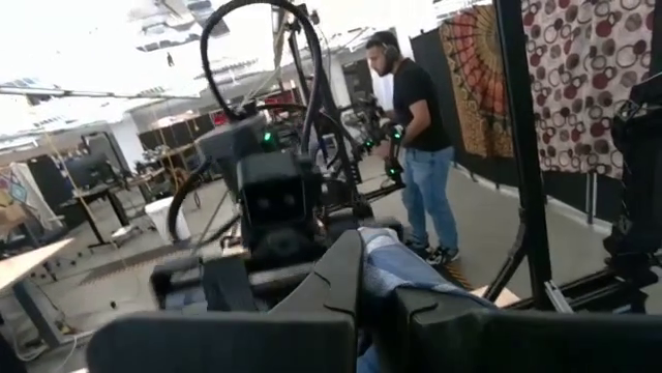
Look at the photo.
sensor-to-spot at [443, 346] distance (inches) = 1.9
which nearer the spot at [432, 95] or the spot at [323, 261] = spot at [323, 261]
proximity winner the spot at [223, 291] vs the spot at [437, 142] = spot at [223, 291]
